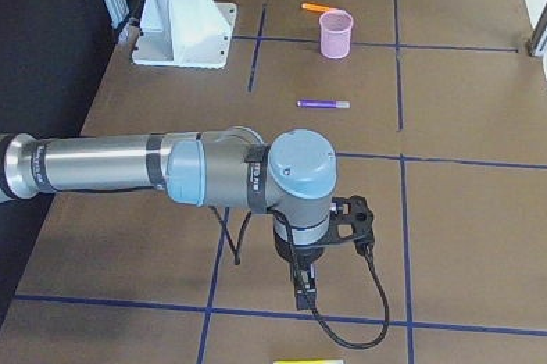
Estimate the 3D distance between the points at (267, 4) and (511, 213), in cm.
92.7
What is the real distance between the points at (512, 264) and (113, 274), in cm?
83.6
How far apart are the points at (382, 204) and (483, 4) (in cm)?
80.1
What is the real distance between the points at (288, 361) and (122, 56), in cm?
95.6
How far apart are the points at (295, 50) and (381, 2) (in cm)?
34.2
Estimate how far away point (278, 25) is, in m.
1.517
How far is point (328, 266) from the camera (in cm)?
107.5
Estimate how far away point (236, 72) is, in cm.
140.3
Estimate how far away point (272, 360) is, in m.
0.966
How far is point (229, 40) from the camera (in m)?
1.458
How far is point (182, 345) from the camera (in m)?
0.985
